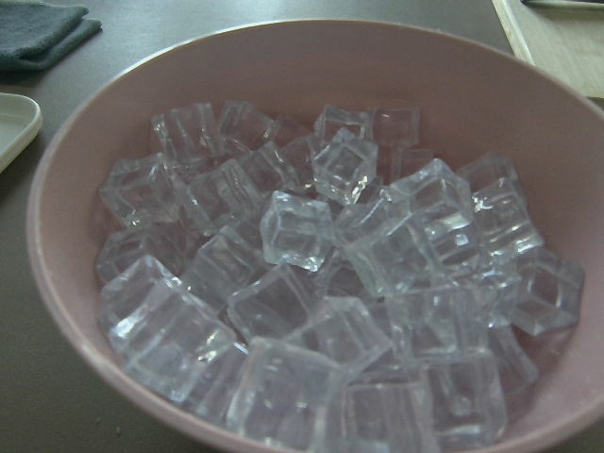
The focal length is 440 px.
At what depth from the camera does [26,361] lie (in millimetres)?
200

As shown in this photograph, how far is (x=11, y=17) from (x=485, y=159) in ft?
1.487

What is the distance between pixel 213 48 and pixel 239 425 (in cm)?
18.1

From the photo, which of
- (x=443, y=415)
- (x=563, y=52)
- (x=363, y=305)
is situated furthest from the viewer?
(x=563, y=52)

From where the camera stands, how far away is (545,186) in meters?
0.198

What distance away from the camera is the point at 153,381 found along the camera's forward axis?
12.5 cm

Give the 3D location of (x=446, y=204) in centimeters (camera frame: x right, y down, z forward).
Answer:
(6.0, -1.0, 18.1)

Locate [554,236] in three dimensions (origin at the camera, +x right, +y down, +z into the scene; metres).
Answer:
(0.110, 0.003, 0.191)

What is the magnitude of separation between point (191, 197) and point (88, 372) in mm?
91

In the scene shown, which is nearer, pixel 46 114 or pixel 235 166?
pixel 235 166

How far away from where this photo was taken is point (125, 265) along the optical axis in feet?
0.548

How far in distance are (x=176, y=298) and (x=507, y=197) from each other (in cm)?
14.3

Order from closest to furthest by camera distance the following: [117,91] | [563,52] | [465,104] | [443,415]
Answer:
1. [443,415]
2. [117,91]
3. [465,104]
4. [563,52]

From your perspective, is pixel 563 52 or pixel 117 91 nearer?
pixel 117 91

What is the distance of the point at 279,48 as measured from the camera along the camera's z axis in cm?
23.2

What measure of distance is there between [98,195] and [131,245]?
0.027 meters

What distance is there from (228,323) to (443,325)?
73mm

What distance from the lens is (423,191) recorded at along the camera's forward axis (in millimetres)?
186

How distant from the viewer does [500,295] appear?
0.165 m

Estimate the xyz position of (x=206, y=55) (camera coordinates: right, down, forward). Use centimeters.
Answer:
(-4.9, -8.8, 22.3)

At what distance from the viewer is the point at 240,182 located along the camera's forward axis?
0.692 ft

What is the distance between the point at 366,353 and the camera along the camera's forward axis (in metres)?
0.132

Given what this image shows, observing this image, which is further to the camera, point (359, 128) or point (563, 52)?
point (563, 52)
